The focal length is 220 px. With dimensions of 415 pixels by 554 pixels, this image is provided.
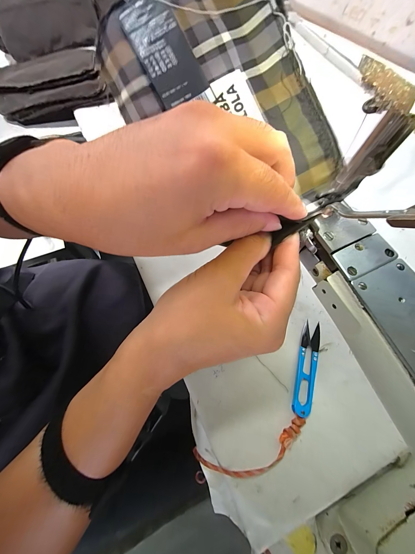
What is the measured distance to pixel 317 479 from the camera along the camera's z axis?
212 mm

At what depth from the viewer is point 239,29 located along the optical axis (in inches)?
6.25

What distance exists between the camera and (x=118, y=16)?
154mm

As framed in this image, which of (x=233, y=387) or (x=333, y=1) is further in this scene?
(x=233, y=387)

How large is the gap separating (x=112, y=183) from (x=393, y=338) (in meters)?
0.176

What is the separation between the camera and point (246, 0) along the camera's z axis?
152mm

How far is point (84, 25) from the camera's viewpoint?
47.2cm

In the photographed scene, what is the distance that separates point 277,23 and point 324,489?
0.383m

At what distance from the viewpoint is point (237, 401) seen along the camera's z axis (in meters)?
0.235

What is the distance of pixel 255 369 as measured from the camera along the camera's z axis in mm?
250

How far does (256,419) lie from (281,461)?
41 millimetres

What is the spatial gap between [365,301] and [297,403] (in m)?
0.145

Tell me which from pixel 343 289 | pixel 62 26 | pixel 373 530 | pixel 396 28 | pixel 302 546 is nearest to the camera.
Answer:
pixel 396 28

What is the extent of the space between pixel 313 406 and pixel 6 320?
1.399ft

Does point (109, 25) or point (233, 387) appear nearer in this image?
point (109, 25)

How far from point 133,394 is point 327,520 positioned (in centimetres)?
23.7

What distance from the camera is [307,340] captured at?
26.4 cm

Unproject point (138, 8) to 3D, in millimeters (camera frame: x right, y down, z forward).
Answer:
(-47, -184, 153)

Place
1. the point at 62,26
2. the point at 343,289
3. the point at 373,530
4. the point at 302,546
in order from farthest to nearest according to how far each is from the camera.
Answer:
1. the point at 62,26
2. the point at 302,546
3. the point at 373,530
4. the point at 343,289

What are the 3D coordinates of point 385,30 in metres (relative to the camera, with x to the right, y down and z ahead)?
(0.048, -0.067, 0.061)

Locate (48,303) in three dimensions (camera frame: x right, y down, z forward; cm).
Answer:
(-25.6, 4.4, 36.1)

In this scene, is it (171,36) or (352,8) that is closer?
(352,8)

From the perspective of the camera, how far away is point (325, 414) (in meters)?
0.234
